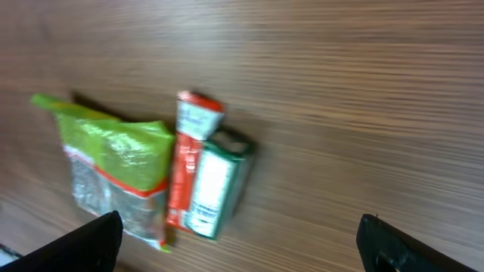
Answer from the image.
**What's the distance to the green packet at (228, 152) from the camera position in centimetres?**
about 16.9cm

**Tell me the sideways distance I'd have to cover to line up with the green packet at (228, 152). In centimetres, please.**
0.8cm to the left

